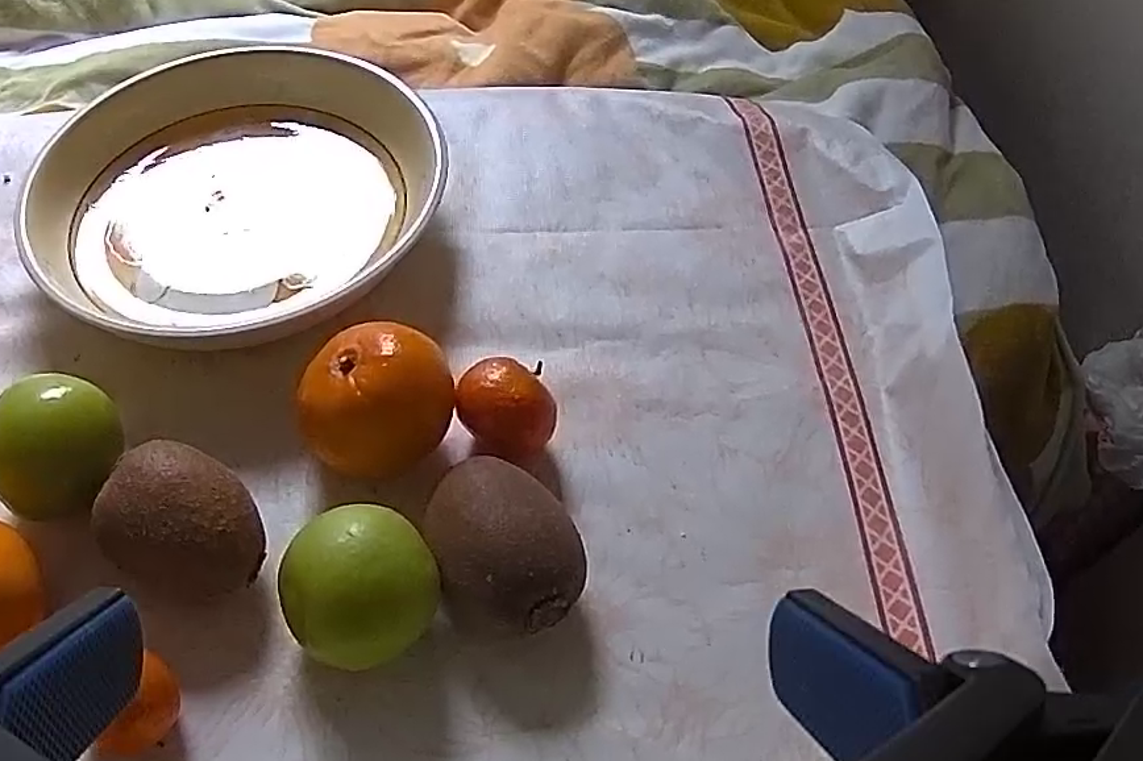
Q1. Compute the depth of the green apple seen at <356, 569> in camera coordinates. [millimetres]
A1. 302 millimetres

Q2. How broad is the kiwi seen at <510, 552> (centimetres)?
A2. 4.7 centimetres

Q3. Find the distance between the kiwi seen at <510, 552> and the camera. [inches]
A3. 12.5 inches

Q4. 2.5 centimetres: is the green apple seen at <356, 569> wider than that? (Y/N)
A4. Y

